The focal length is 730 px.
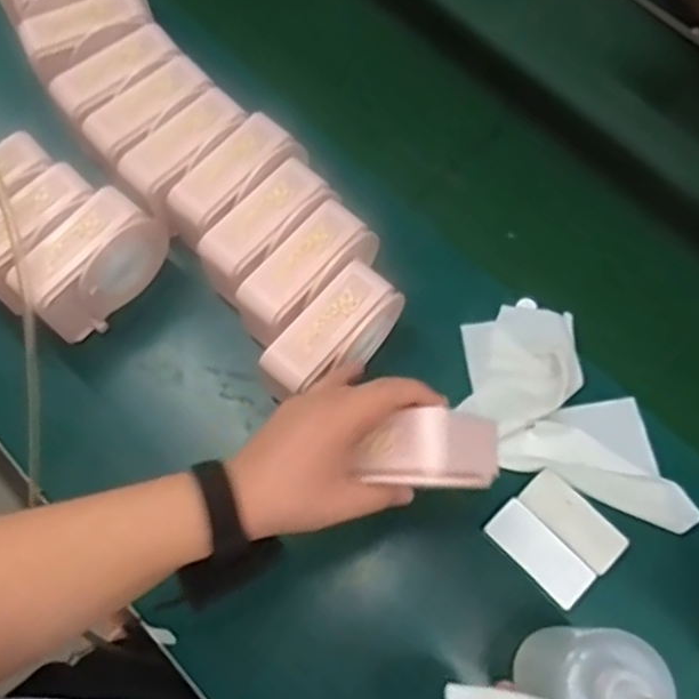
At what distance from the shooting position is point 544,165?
2.463ft

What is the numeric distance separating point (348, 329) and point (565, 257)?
271mm

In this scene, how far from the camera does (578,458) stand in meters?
0.638

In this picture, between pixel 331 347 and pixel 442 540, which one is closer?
pixel 331 347

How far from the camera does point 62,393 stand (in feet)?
2.159

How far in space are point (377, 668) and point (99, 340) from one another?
389 millimetres

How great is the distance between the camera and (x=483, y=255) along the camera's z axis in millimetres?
739

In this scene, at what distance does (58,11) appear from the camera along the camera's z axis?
0.699 metres

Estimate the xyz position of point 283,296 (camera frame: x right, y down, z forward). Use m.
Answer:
(-0.055, -0.044, 0.605)

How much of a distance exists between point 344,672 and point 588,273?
1.447 ft

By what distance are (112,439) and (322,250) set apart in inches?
9.97

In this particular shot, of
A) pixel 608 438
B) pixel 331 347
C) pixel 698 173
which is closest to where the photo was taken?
pixel 331 347

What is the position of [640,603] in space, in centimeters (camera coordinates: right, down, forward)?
(23.9, 20.9, 59.7)

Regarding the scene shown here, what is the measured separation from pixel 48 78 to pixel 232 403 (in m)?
0.352

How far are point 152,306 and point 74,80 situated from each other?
0.220 metres

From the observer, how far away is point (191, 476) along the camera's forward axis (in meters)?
0.459

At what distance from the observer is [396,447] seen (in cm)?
47.3

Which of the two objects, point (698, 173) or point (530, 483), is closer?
point (530, 483)

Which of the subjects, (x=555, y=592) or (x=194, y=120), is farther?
(x=194, y=120)

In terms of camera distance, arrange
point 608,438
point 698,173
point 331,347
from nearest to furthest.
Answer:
1. point 331,347
2. point 608,438
3. point 698,173

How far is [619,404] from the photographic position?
65.7cm

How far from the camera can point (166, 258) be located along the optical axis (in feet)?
2.293

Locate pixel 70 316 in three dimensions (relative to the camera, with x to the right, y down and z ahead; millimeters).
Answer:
(-248, -29, 644)
